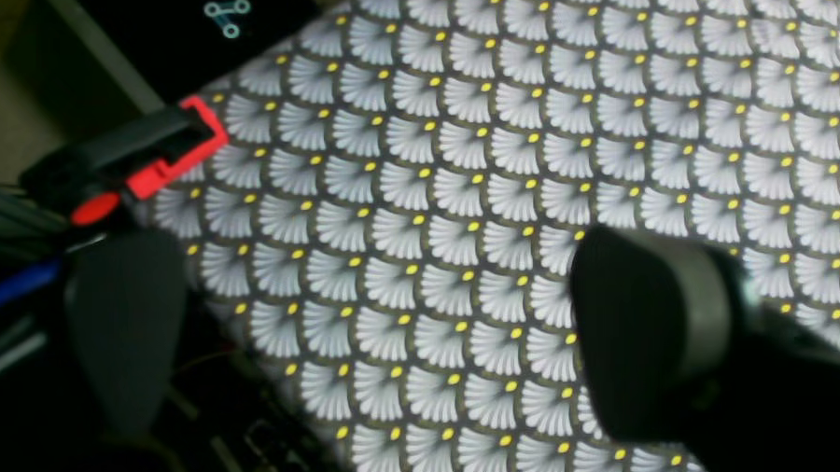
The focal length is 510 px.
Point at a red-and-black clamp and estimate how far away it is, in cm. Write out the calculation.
Location: (104, 173)
Edges: (39, 205), (216, 118)
Apparent span = sqrt((216 - 39)^2 + (205 - 118)^2) = 197 px
Real span ≈ 9.2 cm
Distance = focal length * real span / apparent span = 510 * 9.2 / 197 = 23.8 cm
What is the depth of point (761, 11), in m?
0.30
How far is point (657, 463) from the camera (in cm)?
25.2
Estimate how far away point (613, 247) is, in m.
0.08
